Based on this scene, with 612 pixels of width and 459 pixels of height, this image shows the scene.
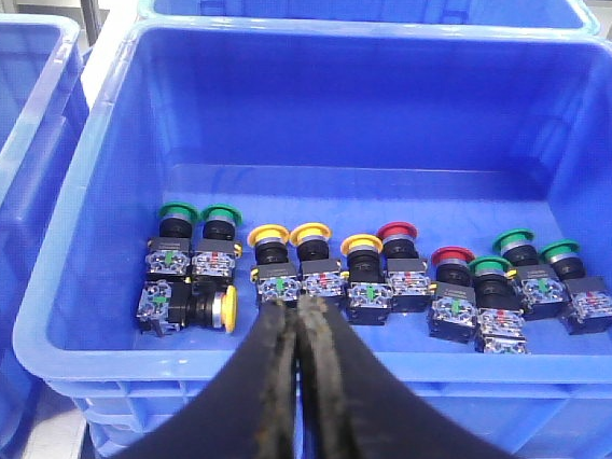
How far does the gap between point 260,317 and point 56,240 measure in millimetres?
224

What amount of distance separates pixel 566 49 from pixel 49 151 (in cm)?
43.5

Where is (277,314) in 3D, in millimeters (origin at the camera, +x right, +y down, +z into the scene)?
(-6, 18, 111)

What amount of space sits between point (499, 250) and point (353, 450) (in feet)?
1.544

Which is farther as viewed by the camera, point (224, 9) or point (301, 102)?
point (224, 9)

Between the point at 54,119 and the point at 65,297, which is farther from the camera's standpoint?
the point at 54,119

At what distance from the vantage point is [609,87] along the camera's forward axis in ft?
1.515

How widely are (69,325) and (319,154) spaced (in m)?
0.331

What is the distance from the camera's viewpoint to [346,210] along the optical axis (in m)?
0.535

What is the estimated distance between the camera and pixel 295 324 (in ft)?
0.368

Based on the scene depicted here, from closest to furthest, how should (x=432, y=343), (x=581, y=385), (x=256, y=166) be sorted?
1. (x=581, y=385)
2. (x=432, y=343)
3. (x=256, y=166)

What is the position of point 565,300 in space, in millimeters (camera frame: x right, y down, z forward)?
(215, 58, 449)

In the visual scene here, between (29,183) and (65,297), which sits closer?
(65,297)

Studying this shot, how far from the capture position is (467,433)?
0.218 feet

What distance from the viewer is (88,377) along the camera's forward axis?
0.803 feet

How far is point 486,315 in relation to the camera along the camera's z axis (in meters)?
0.435

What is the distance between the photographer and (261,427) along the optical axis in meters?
0.068

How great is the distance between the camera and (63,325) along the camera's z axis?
0.282 m

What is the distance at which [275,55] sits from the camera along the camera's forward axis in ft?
1.528

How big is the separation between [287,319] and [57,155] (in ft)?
1.089

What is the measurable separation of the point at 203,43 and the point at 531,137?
1.123 feet

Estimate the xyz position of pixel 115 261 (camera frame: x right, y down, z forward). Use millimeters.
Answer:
(-135, 22, 373)

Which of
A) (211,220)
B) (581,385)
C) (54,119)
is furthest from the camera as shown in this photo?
(211,220)
